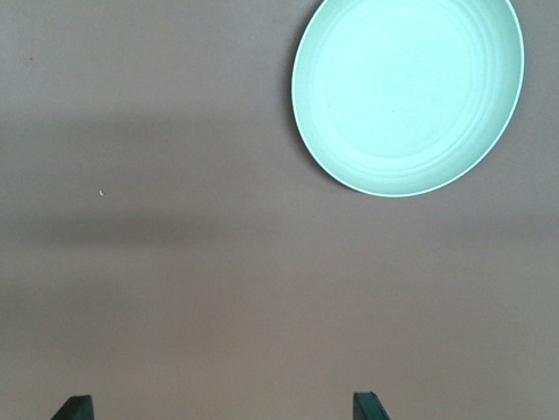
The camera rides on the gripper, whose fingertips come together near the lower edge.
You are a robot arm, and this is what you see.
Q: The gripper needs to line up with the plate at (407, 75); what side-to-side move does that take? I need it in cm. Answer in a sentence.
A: The sideways correction needed to align the end effector with the plate at (407, 75) is 16.9 centimetres right.
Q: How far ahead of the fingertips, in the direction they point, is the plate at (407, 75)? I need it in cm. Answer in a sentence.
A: Moving straight along its axis, the tool tip reaches the level of the plate at (407, 75) after 29.9 centimetres.
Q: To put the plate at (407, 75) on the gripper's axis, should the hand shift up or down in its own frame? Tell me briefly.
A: Shift up.
